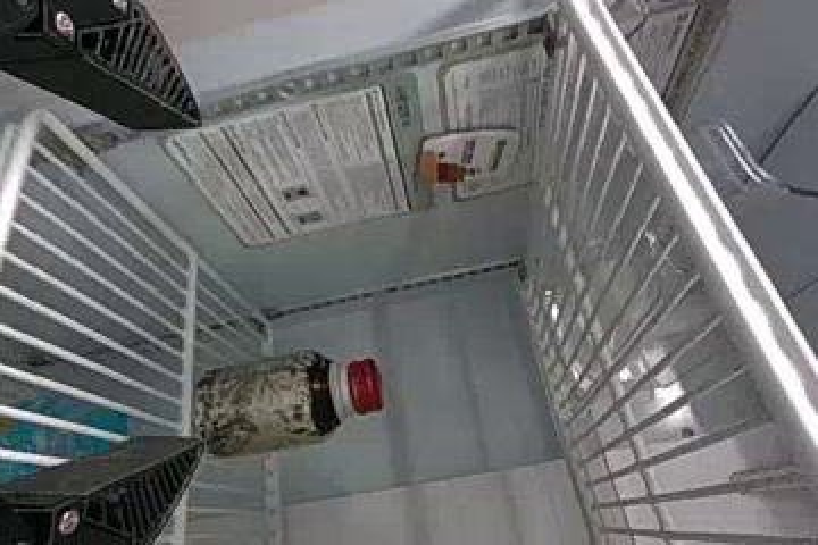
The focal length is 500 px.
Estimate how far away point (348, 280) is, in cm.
49.2
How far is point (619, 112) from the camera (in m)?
0.190
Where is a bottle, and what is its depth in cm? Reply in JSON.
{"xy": [273, 403], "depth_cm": 33.1}
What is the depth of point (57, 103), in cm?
27.2
